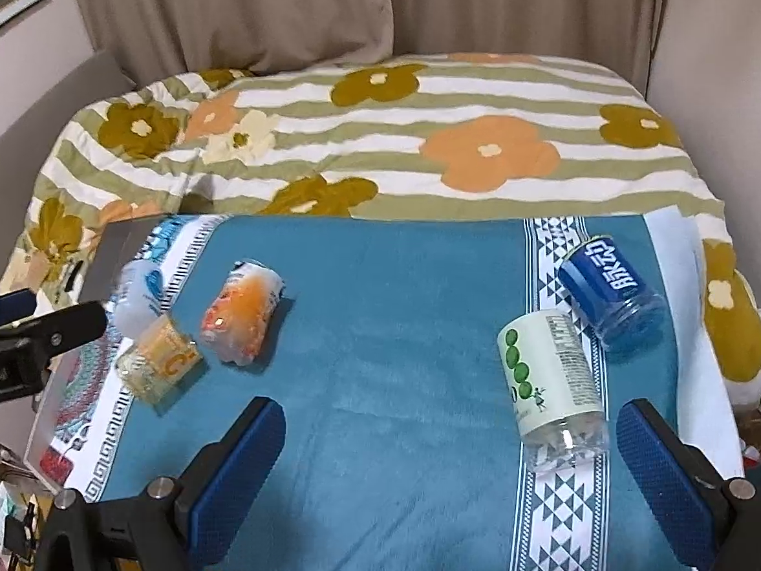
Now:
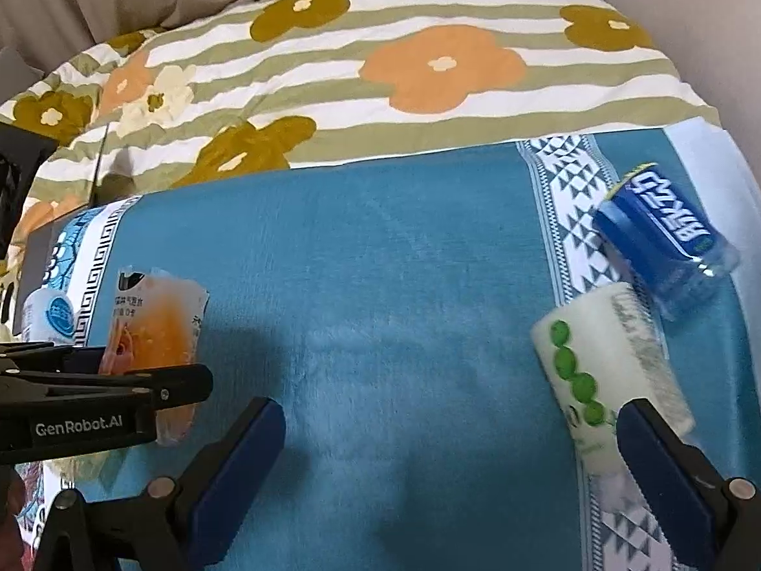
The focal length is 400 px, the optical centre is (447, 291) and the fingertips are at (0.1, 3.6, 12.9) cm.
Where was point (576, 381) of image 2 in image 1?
[517, 369]
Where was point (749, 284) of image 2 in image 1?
[684, 332]
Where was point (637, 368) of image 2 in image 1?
[558, 362]
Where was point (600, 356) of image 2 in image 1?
[534, 352]
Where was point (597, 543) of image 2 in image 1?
[527, 508]
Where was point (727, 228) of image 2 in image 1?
[674, 289]
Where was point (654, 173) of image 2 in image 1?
[604, 242]
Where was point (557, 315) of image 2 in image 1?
[511, 325]
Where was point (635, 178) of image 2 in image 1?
[588, 245]
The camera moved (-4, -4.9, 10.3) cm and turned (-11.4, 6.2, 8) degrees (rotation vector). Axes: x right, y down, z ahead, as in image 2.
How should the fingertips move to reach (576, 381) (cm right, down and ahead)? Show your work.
In image 1: (517, 369)
Lens distortion: small
Corrected for the turn = (517, 369) rotated by (11.4, -6.2, -8) degrees = (477, 281)
Parallax in y = 281 - 381 = -100 px
Pixels from centre = 281 - 291 = -10 px
Depth = (focal length * move down - pixels from centre * move ahead) / parallax = (400 * (-4.9) - (-10) * 10.3) / (-100) = (-1960 - (-103)) / (-100) = -1857 / (-100) = 18.6 cm
Right of the camera: about 6.3 cm
Down from the camera: about 4.5 cm
Offset = (right, down, depth) - fingertips = (6.3, 4.5, 18.6) - (0.1, 3.6, 12.9) = (6.2, 0.9, 5.7) cm
Is that point where the fingertips would close? no
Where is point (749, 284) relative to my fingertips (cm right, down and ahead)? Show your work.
In image 1: (684, 332)
Lens distortion: too large to triangulate
Depth by eye: about 21.9 cm
Right of the camera: about 20.9 cm
Down from the camera: about -0.5 cm
Offset = (right, down, depth) - fingertips = (20.9, -0.5, 21.9) - (0.1, 3.6, 12.9) = (20.8, -4.1, 9.0) cm
Is that point where the fingertips would close? no
